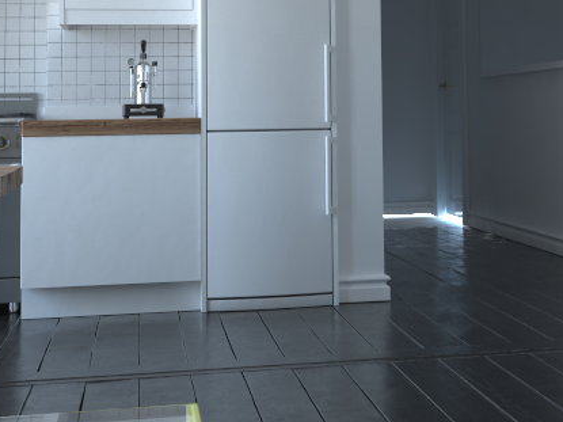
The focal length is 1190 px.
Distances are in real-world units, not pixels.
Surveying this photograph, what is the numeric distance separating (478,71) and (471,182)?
93cm

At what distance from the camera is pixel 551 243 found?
7.45m

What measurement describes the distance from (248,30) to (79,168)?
98cm

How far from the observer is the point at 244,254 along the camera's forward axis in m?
5.60

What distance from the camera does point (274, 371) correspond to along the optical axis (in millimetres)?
4290

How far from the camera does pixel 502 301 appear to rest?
561cm

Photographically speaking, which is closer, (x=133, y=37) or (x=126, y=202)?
(x=126, y=202)

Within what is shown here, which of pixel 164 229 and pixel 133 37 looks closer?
pixel 164 229

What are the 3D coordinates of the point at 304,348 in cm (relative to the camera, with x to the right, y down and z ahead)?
(9, 51, 469)

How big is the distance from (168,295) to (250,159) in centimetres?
72

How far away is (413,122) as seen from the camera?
10.6 metres

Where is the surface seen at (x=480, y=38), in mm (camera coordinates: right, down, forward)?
(1491, -1278, 8823)

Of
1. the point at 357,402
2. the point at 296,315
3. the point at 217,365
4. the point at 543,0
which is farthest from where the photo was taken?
the point at 543,0

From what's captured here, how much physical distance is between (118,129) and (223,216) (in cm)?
61

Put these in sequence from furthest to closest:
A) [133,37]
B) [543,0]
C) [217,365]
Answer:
[543,0]
[133,37]
[217,365]

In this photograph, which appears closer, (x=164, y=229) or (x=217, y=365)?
(x=217, y=365)

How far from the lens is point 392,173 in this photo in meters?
10.6

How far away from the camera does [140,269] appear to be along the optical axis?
219 inches

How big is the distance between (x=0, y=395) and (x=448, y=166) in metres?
6.63

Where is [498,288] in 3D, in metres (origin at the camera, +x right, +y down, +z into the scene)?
(1.09, 0.39, 6.05)

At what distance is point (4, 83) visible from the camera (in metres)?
6.26

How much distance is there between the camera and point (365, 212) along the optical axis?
18.8 feet

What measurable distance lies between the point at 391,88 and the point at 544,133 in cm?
318
